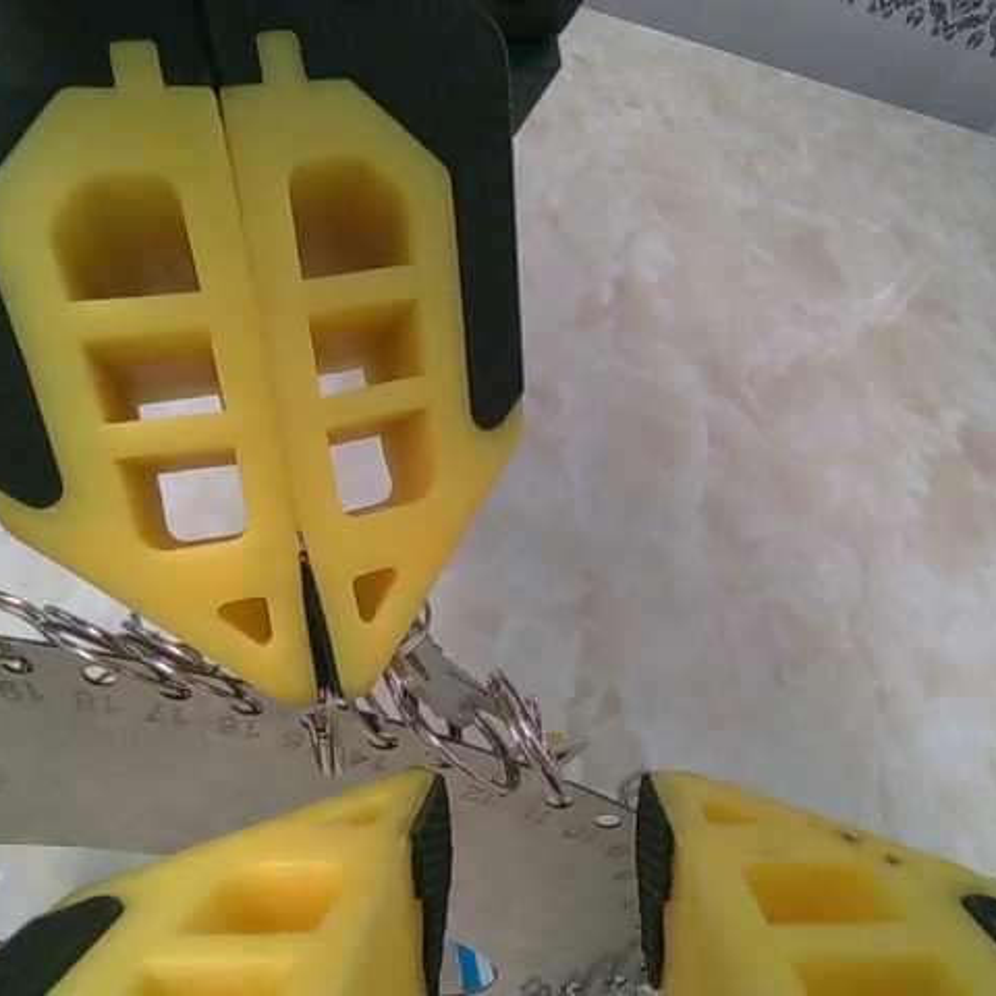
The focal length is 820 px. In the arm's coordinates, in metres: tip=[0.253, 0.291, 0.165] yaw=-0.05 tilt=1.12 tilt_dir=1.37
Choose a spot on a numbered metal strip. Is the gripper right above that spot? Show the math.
Numbered metal strip: at (88, 770)
Where the gripper would land: (454, 899)
Error right in the picture ≈ -0.059 m
Error up in the picture ≈ 0.015 m
Picture right, in the arm's axes = (cos(yaw), sin(yaw)) = (cos(-0.05), sin(-0.05)) = (0.999, -0.050)
Picture up, in the arm's axes = (-sin(yaw), cos(yaw)) = (0.050, 0.999)
Move = error right × picture right + error up × picture up = -0.059 × (0.999, -0.050) + 0.015 × (0.050, 0.999) = (-0.058, 0.018) m
New position = tip + move = (0.253, 0.291) + (-0.058, 0.018) = (0.195, 0.309) m
Distance to move = √((-0.058)² + 0.018²) = 0.061 m
Lined up (within 0.02 m)? 0.061 ≥ 0.02, so no
